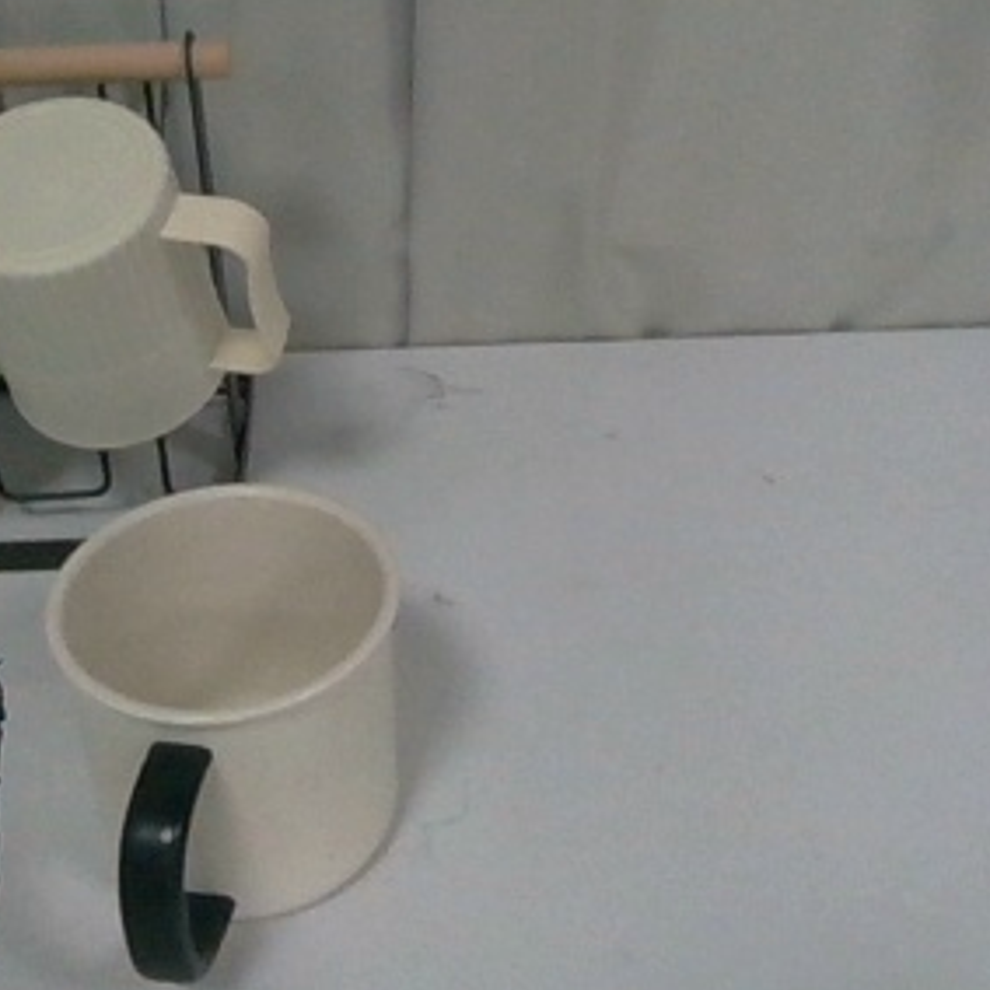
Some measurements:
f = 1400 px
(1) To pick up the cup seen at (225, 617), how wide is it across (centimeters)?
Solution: 8.0 cm
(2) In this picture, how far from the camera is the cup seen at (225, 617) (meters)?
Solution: 0.436 m
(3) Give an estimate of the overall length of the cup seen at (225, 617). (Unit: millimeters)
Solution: 119 mm
